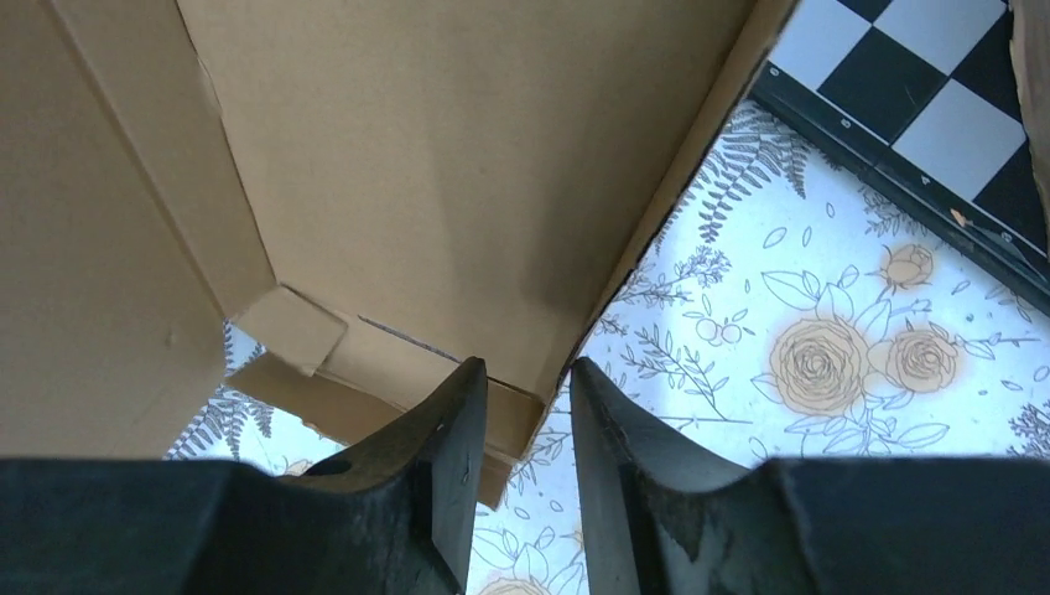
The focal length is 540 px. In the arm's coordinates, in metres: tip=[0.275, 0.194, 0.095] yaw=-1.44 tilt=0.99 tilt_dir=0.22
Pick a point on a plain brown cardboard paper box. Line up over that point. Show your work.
Plain brown cardboard paper box: pixel (359, 174)
Where the gripper would land: (547, 367)
Offset right in the image ≈ -0.045 m
Offset up in the image ≈ 0.054 m
Image right, in the arm's axes = (cos(yaw), sin(yaw)) = (cos(-1.44), sin(-1.44)) = (0.130, -0.991)
Image up, in the arm's axes = (-sin(yaw), cos(yaw)) = (0.991, 0.130)
Move = offset right × image right + offset up × image up = -0.045 × (0.130, -0.991) + 0.054 × (0.991, 0.130) = (0.048, 0.052) m
Goal = tip + move = (0.275, 0.194) + (0.048, 0.052) = (0.323, 0.246) m
Length of the move = √(0.048² + 0.052²) = 0.071 m
Lined up before moving (within 0.02 m)? 0.071 ≥ 0.02, so no
